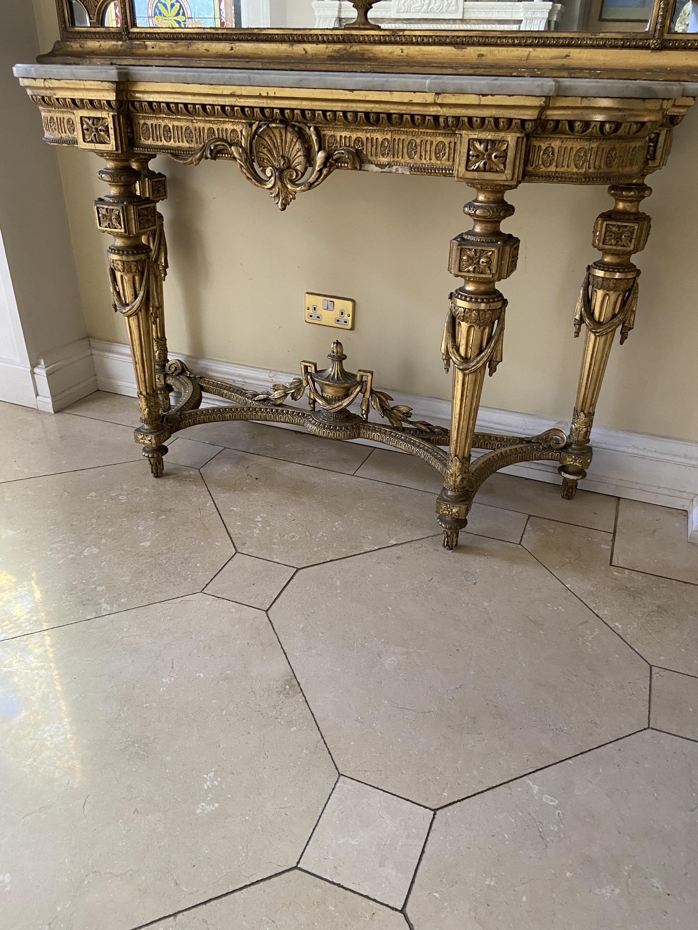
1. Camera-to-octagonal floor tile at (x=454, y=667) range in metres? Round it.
1.6
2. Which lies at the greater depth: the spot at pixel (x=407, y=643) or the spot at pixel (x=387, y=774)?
spot at pixel (x=407, y=643)
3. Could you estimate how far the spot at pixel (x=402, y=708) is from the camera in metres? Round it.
1.5
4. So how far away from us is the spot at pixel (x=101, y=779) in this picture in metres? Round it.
1.4
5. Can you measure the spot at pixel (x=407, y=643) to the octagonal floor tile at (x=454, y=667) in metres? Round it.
0.1
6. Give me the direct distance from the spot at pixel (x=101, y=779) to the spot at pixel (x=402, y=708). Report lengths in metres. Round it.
0.5
